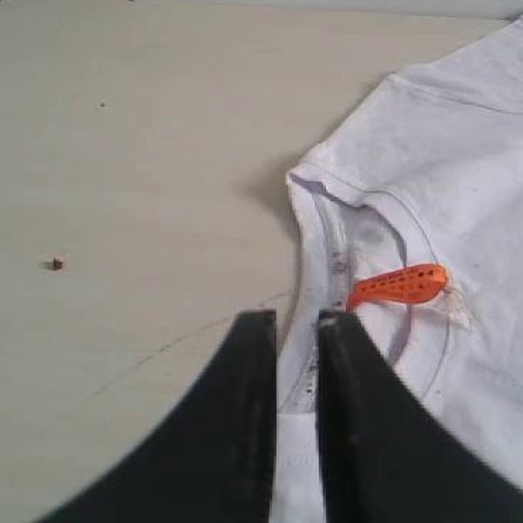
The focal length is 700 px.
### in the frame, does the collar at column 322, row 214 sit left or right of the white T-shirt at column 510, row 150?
Left

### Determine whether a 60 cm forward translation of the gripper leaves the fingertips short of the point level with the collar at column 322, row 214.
No

